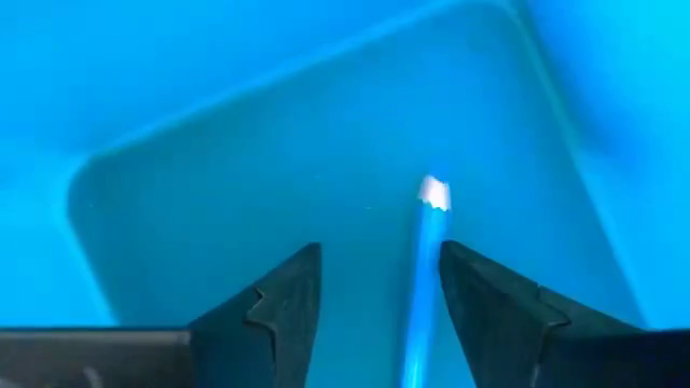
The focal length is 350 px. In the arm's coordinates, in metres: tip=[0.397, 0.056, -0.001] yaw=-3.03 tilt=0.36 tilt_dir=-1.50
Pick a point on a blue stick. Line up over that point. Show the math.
Blue stick: pixel (424, 281)
Going straight down, the gripper lands at: (378, 251)
Offset right in the picture: about 0.015 m
Offset up in the picture: about -0.010 m
Picture right, in the arm's axes = (cos(yaw), sin(yaw)) = (cos(-3.03), sin(-3.03)) = (-0.994, -0.111)
Picture up, in the arm's axes = (-sin(yaw), cos(yaw)) = (0.111, -0.994)
Move = offset right * picture right + offset up * picture up = 0.015 * (-0.994, -0.111) + (-0.010) * (0.111, -0.994) = (-0.016, 0.008) m
Goal = tip + move = (0.397, 0.056) + (-0.016, 0.008) = (0.381, 0.064) m
Length of the move = sqrt((-0.016)^2 + 0.008^2) = 0.018 m
Lined up already (within 0.02 m)? 0.018 < 0.02, so yes
